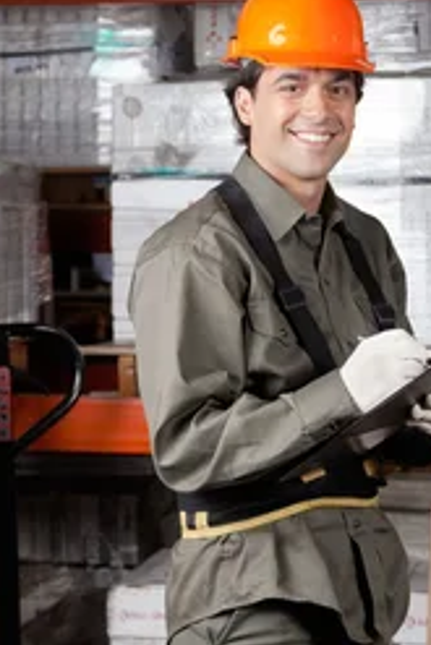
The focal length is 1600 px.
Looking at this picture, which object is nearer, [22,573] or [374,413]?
[374,413]

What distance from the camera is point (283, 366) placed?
306 cm

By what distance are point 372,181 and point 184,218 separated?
1.53 metres

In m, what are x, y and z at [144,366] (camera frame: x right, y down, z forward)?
(-0.13, 0.08, 3.01)

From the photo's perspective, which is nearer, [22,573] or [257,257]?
[257,257]

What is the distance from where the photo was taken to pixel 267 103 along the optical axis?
323 centimetres

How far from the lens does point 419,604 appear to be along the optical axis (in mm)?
4701

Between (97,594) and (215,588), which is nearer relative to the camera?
(215,588)

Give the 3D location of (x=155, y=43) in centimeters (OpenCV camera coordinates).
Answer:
(-21, -98, 561)

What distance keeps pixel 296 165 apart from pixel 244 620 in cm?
88

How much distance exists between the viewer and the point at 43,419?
4.62 m

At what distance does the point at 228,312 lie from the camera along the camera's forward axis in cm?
298

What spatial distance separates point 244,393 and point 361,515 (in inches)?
13.8

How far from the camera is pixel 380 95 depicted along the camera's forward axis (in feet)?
14.9

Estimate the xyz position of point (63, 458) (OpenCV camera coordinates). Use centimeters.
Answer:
(-66, 59, 710)

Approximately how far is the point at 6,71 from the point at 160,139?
118 centimetres

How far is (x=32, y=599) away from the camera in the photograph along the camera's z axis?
5.42 m

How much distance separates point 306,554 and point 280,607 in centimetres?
11

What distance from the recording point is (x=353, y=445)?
307 cm

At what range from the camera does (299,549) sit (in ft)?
9.90

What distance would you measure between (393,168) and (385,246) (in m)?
1.03
